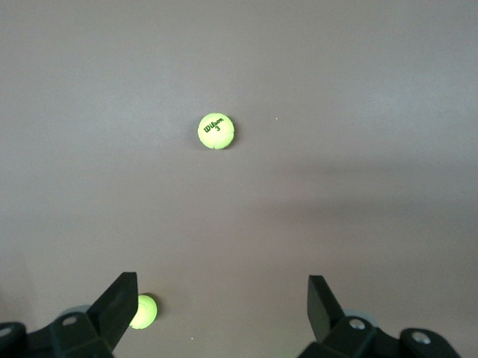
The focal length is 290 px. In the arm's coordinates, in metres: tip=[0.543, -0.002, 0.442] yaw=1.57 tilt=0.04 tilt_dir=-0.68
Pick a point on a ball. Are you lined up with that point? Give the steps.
Ball: pixel (216, 127)
Spot straight below the gripper: (241, 187)
Error right in the picture: about -0.042 m
Error up in the picture: about 0.121 m
Picture right, in the arm's axes = (cos(yaw), sin(yaw)) = (cos(1.57), sin(1.57)) = (0.001, 1.000)
Picture up, in the arm's axes = (-sin(yaw), cos(yaw)) = (-1.000, 0.001)
Move = error right * picture right + error up * picture up = -0.042 * (0.001, 1.000) + 0.121 * (-1.000, 0.001) = (-0.121, -0.042) m
Goal = tip + move = (0.543, -0.002) + (-0.121, -0.042) = (0.422, -0.044) m
Length of the move = sqrt((-0.121)^2 + (-0.042)^2) = 0.128 m
Lined up (within 0.02 m)? 0.128 >= 0.02, so no
